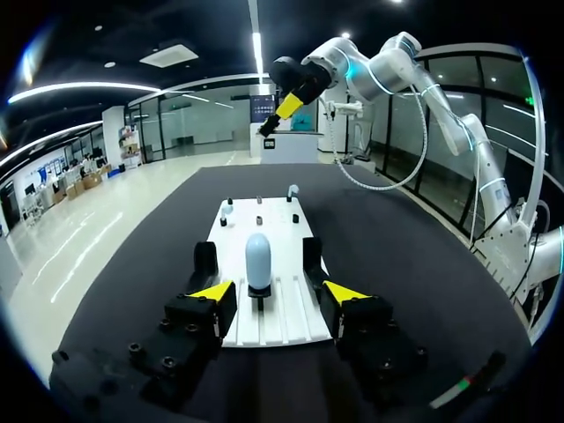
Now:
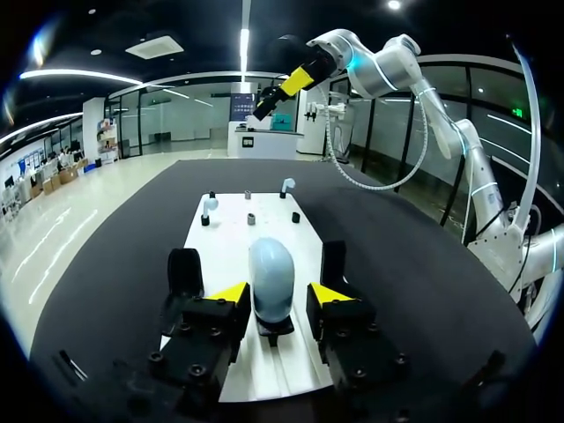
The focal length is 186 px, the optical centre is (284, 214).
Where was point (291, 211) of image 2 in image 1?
[293, 213]
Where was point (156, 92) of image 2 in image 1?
[175, 97]
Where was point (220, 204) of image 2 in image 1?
[235, 209]
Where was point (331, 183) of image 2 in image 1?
[339, 185]
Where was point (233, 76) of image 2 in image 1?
[251, 78]
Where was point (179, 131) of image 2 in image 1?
[201, 134]
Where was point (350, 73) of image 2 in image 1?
[348, 81]
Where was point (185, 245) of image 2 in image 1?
[207, 239]
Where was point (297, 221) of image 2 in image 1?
[297, 221]
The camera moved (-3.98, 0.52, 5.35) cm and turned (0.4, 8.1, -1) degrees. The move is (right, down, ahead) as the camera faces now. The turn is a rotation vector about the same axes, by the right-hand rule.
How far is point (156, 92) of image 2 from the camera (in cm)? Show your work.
Match in image 1: (175, 97)
Lens distortion: too large to triangulate
Depth ≈ 321.8 cm
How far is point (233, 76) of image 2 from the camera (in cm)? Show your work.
Match in image 1: (251, 78)
Lens distortion: too large to triangulate
Depth ≈ 357.7 cm
